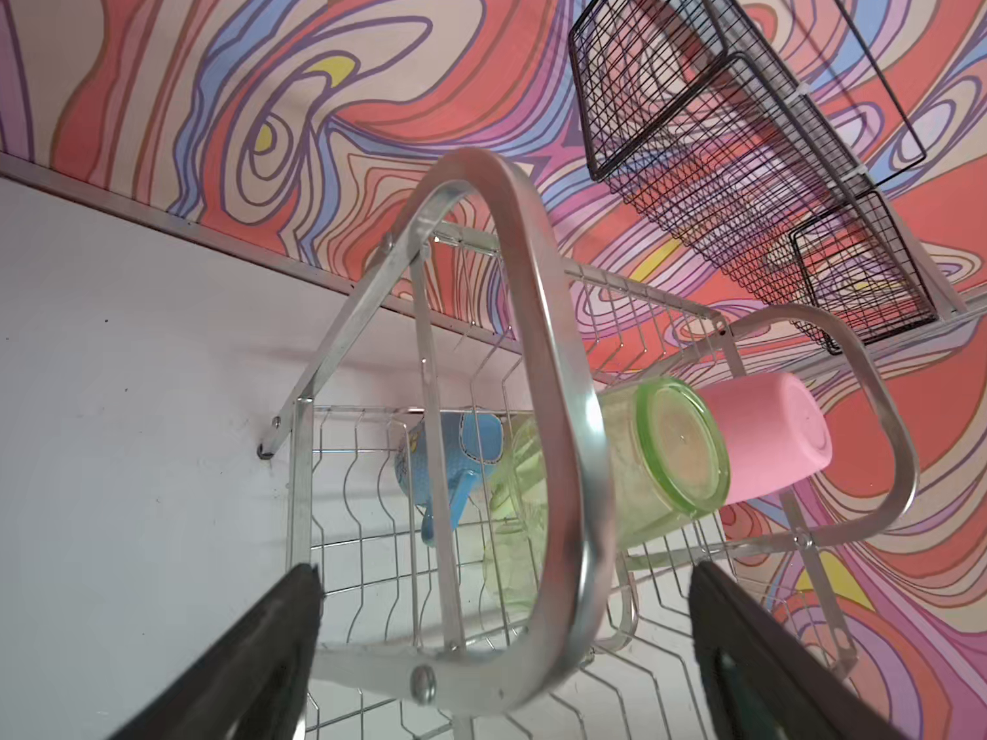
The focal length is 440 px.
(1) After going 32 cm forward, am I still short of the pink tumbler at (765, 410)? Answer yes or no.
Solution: No
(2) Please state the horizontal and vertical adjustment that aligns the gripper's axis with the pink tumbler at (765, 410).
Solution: The in-plane displacement from the gripper axis to the pink tumbler at (765, 410) amounts to 6.3 in to the right and 2.6 in down.
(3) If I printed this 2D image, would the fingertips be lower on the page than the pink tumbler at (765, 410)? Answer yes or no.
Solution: Yes.
